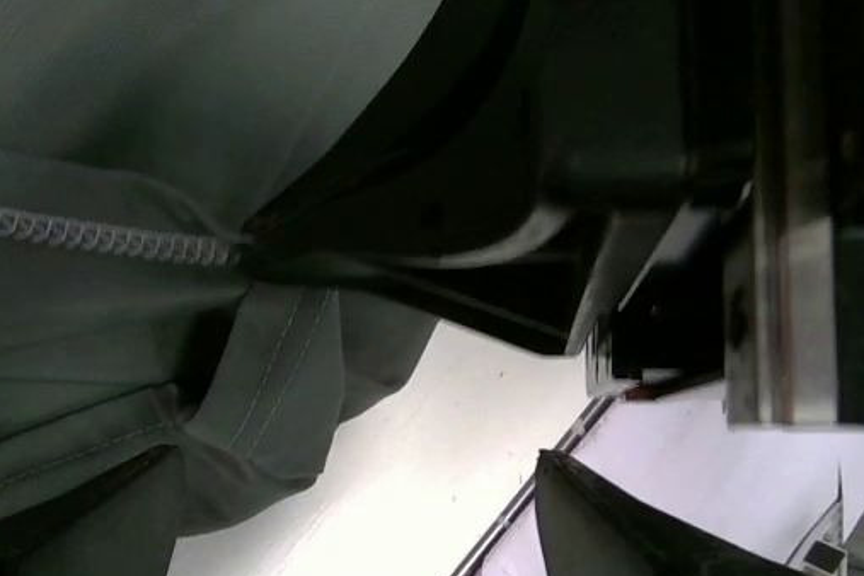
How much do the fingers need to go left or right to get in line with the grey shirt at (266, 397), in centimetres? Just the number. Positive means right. -2.5
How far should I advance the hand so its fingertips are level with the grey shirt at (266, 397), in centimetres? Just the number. 2.7
